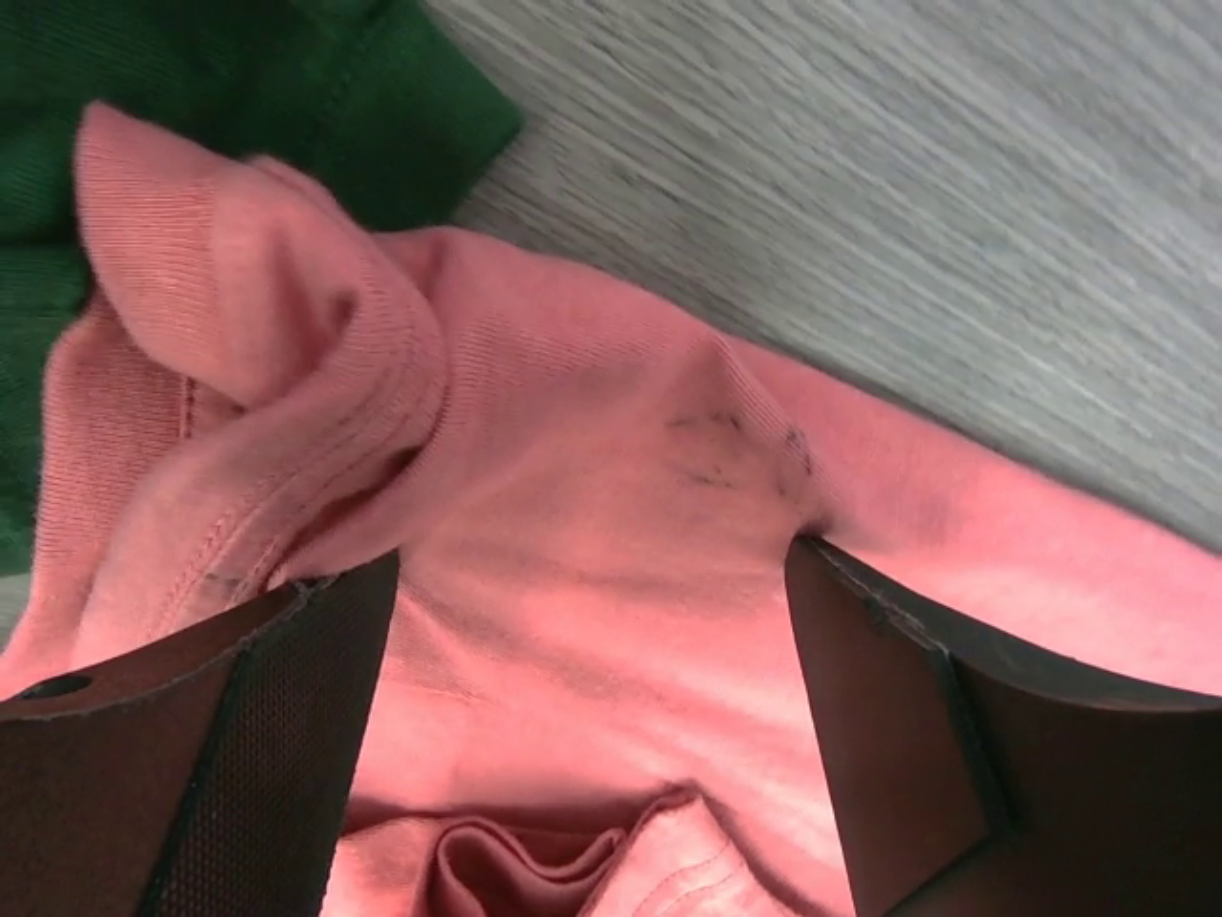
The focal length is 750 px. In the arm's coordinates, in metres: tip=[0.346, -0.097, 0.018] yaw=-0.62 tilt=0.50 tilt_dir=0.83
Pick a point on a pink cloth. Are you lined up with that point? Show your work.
Pink cloth: pixel (291, 392)
Going straight down, the gripper lands at: (596, 554)
Error right in the picture ≈ -0.042 m
Error up in the picture ≈ 0.044 m
Picture right, in the arm's axes = (cos(yaw), sin(yaw)) = (cos(-0.62), sin(-0.62)) = (0.814, -0.581)
Picture up, in the arm's axes = (-sin(yaw), cos(yaw)) = (0.581, 0.814)
Move = error right × picture right + error up × picture up = -0.042 × (0.814, -0.581) + 0.044 × (0.581, 0.814) = (-0.009, 0.060) m
Goal = tip + move = (0.346, -0.097) + (-0.009, 0.060) = (0.337, -0.037) m
Length of the move = √((-0.009)² + 0.060²) = 0.061 m
Lined up (within 0.02 m)? 0.061 ≥ 0.02, so no
